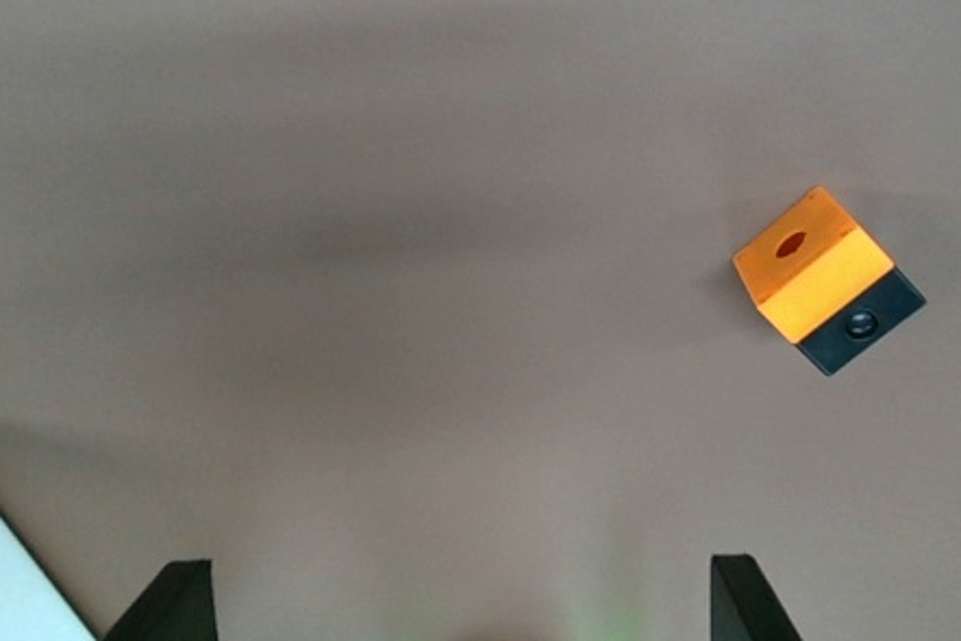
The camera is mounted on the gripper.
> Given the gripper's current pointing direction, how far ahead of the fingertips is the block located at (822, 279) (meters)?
The block located at (822, 279): 0.302 m.
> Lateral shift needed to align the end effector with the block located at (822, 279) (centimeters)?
Looks like 18.2 cm to the right.
